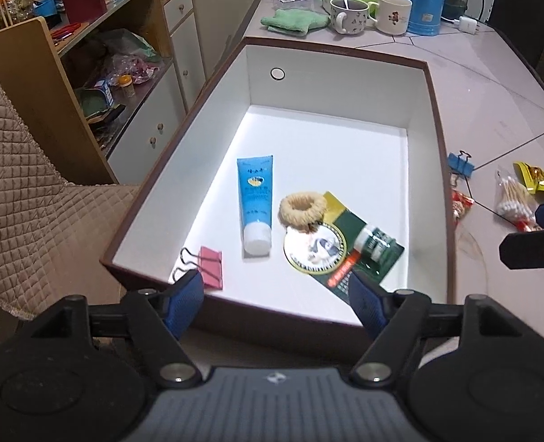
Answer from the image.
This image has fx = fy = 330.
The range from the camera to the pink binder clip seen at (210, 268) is 32.9 cm.
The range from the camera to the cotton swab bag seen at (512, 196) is 35.4 cm.
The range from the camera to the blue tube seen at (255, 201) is 36.4 cm.
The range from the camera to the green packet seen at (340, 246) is 35.0 cm.
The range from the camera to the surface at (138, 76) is 103.9 cm.
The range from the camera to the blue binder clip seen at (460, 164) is 39.9 cm.
